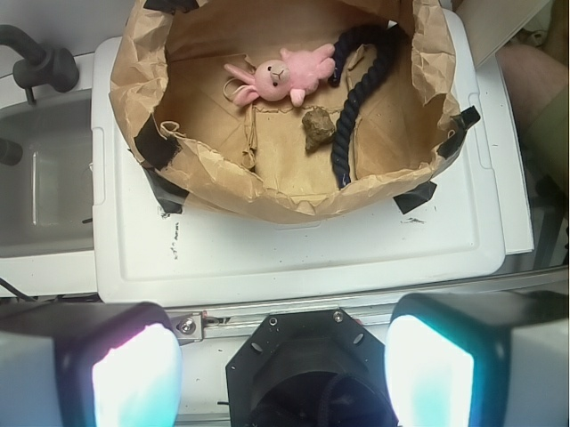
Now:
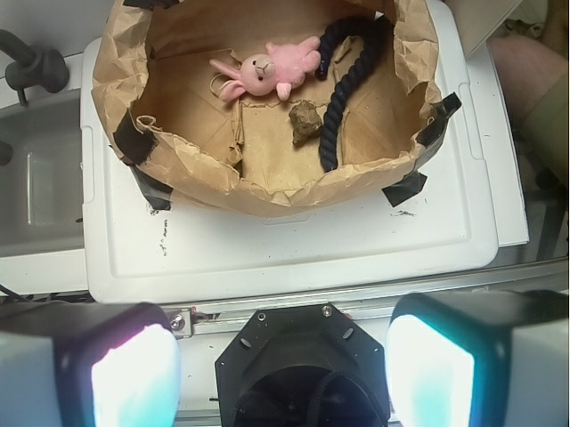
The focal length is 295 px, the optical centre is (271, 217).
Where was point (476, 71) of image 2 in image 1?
[485, 81]
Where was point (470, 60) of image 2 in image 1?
[480, 70]
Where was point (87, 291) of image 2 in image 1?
[96, 293]
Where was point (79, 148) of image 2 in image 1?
[89, 149]
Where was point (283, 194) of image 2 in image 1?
[308, 203]
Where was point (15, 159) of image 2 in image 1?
[23, 159]
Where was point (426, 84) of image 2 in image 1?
[444, 96]
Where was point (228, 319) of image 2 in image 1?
[238, 323]
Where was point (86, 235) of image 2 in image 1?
[96, 237]
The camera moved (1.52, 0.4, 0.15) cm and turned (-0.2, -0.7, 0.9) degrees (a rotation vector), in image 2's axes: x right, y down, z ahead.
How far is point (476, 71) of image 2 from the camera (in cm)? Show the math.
In image 1: (485, 81)
Lens distortion: too large to triangulate
Depth ≈ 29.3 cm
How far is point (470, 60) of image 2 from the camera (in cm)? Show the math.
In image 1: (480, 70)
Lens distortion: too large to triangulate
Depth ≈ 29.4 cm
